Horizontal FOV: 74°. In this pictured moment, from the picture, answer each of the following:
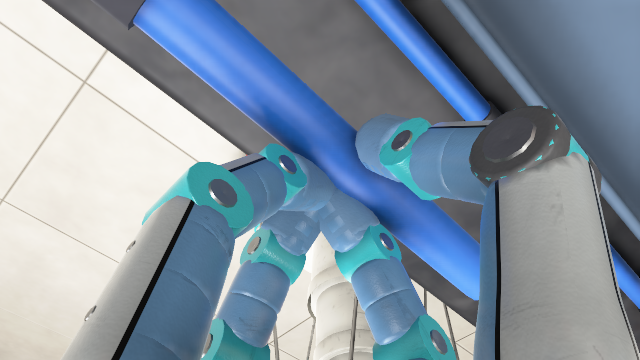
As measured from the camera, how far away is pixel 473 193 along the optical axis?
7.6 cm

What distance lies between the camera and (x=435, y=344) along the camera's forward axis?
0.101 metres

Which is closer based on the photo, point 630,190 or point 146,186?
point 630,190

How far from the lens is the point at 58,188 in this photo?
132.4 cm

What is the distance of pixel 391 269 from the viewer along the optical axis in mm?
111

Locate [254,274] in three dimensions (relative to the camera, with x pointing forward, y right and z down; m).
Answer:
(0.112, -0.017, 0.025)

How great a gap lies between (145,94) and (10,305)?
1.139 meters

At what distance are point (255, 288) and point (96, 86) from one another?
47.21 inches

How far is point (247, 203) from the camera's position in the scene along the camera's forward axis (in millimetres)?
81

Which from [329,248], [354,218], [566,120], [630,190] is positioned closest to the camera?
[354,218]

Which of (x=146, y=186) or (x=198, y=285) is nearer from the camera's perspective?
(x=198, y=285)

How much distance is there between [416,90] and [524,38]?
63 millimetres

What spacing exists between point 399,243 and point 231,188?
268 millimetres

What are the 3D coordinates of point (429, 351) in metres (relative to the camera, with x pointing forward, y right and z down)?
(0.098, 0.025, 0.039)

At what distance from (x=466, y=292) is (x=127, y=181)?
1.329m

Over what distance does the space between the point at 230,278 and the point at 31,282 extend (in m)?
0.734

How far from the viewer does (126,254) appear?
0.064 meters

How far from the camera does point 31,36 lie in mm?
1052

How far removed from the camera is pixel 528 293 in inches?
1.95

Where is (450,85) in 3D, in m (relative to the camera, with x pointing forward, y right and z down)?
(0.238, 0.073, -0.053)

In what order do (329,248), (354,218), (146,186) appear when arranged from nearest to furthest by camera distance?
(354,218), (329,248), (146,186)

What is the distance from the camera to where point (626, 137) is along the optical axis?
26.7 cm

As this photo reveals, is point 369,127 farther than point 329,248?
No
